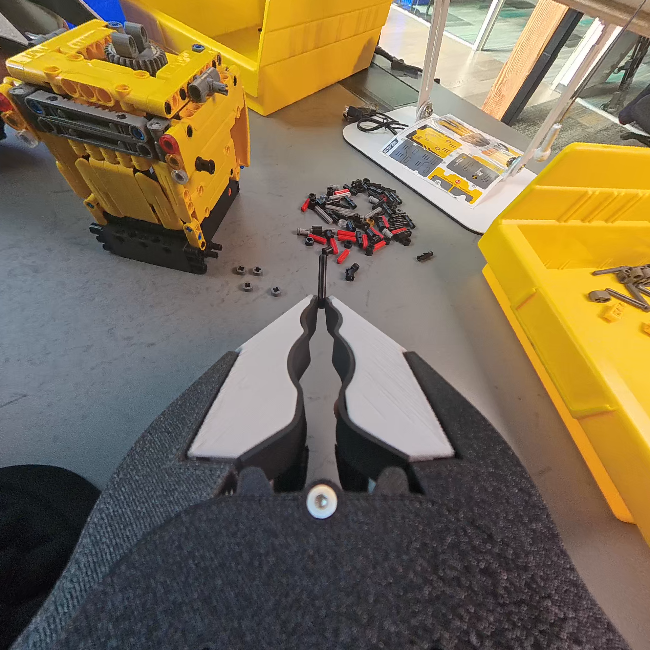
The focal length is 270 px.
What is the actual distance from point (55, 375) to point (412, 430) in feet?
0.652

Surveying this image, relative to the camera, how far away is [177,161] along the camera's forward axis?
0.141m

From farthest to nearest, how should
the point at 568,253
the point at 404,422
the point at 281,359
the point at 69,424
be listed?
the point at 568,253 > the point at 69,424 > the point at 281,359 > the point at 404,422

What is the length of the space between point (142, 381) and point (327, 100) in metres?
0.422

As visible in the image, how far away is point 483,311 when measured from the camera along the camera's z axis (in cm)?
22.5

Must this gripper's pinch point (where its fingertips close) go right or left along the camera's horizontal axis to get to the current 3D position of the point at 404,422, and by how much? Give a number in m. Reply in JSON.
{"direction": "right", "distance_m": 0.021}

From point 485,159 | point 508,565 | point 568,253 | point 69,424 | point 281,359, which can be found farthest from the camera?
point 485,159

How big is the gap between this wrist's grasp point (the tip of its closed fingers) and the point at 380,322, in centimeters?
6.9

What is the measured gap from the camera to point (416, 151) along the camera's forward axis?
31.9 centimetres

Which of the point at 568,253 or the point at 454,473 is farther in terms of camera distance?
the point at 568,253

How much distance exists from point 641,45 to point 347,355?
13.614 ft

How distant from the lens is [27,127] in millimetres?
138

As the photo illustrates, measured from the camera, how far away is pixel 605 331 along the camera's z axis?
0.224 m

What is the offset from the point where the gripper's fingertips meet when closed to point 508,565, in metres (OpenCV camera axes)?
(0.029, 0.053, -0.109)

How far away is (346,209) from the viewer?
26.0 centimetres

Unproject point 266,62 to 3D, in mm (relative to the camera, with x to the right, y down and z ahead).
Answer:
(-61, -271, 282)

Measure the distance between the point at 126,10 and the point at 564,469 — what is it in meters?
0.607

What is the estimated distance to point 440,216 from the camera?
0.282 m

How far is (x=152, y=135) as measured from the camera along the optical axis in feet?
0.430

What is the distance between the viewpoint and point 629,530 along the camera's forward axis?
0.157 metres

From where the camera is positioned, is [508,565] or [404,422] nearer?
[508,565]

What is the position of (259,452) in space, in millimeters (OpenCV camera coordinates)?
(-15, 30, 64)

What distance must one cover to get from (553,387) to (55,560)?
0.910 ft

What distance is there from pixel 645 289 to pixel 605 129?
131.68 inches

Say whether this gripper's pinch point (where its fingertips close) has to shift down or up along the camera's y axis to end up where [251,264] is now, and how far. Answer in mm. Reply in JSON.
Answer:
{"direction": "up", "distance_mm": 34}

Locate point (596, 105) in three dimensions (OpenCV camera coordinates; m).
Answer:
(2.544, -2.056, 2.554)

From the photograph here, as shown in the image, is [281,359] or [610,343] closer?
[281,359]
